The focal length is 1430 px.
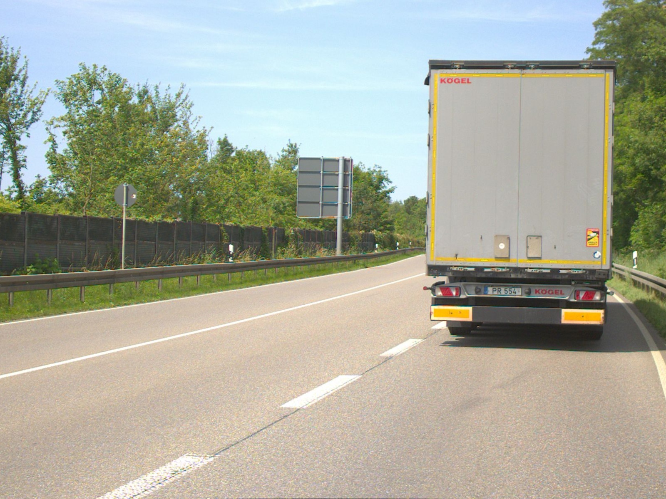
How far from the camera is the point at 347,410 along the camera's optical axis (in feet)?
41.2

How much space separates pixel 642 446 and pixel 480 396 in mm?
3219

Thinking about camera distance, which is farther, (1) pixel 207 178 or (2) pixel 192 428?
(1) pixel 207 178

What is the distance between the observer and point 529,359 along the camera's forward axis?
18.6 meters

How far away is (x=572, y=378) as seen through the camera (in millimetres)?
16153

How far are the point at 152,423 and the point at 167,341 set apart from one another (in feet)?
30.6

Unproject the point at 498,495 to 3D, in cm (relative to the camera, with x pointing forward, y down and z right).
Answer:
(873, 150, 101)

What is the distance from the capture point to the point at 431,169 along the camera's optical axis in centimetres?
1944

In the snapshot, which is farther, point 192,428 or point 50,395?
point 50,395

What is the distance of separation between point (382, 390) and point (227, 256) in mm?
34633

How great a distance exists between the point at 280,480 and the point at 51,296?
2067cm

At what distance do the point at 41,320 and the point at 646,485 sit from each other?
18.3 m

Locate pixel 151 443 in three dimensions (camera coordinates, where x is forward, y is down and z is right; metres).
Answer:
(10.56, 1.43, -1.34)

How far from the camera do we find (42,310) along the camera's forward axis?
89.5 feet

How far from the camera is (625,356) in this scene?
19444 millimetres

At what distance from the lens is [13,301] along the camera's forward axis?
2683 cm

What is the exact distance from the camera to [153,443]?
1049 cm

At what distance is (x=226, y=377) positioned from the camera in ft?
51.3

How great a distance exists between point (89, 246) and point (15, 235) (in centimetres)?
467

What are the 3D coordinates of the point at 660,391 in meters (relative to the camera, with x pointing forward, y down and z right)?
(14.96, 1.48, 3.43)

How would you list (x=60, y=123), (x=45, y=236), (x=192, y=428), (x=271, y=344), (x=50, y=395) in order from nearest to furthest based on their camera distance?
(x=192, y=428), (x=50, y=395), (x=271, y=344), (x=45, y=236), (x=60, y=123)

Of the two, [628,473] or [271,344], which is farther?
[271,344]

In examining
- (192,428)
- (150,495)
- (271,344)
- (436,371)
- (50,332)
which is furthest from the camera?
(50,332)
